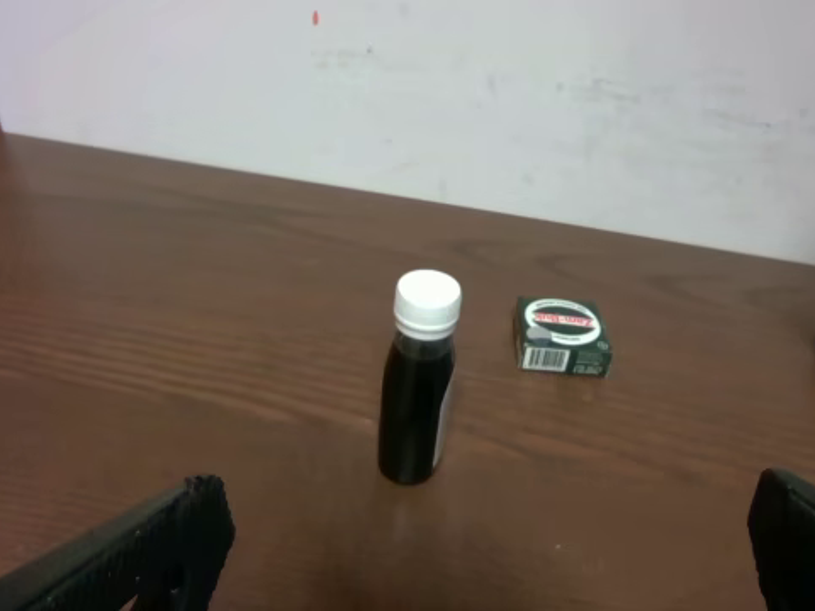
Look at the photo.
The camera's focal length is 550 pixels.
Only counting the approach direction, the dark green Zam-Buk box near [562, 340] is forward of the fingertip plane by 10.3 in.
To line up with the dark green Zam-Buk box, the gripper must shift right.
